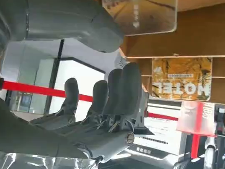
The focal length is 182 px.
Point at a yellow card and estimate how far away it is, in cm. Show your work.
Position in the image: (181, 79)
Opposite edges: (151, 77), (211, 79)
Apparent span = √((211 − 151)² + (79 − 77)²) = 60 px
True span ≈ 5.4 cm
Distance = focal length × true span / apparent span = 182 × 5.4 / 60 = 16.4 cm
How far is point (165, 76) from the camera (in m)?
0.17
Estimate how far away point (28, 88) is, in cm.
106.0
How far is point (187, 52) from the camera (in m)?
0.14
